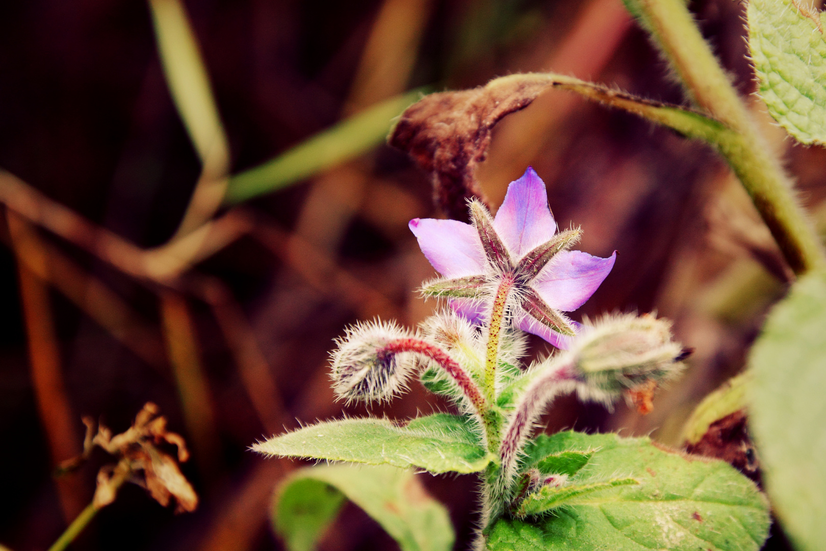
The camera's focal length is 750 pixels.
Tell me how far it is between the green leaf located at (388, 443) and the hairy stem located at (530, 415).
Looks like 0.016 metres.
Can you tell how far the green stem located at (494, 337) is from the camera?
It's about 0.087 metres away.
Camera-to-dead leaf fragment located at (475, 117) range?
I'd estimate 0.100 metres.
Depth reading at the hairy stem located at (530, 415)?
Around 0.083 metres.
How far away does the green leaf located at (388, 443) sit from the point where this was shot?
About 0.084 metres.
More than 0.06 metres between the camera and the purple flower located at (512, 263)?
Yes.
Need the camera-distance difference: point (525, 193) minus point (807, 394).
Approximately 0.035 metres.
